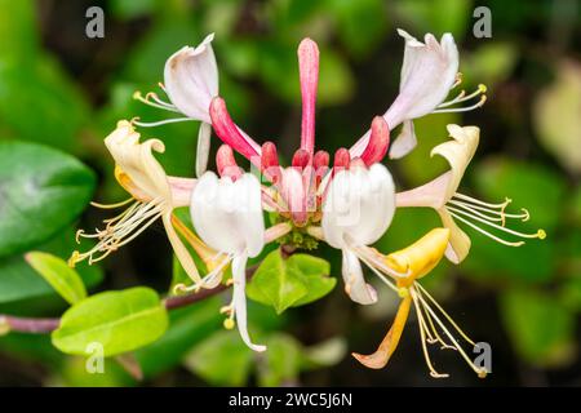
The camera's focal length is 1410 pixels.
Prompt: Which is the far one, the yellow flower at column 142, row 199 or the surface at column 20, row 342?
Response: The surface at column 20, row 342.

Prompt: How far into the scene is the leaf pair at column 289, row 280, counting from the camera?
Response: 22.9 centimetres.

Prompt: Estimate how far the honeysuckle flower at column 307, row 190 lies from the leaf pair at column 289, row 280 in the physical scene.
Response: 1.8 centimetres.

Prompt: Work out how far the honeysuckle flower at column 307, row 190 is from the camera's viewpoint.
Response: 21.9 centimetres.

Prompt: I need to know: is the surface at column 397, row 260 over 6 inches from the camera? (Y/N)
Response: Y.

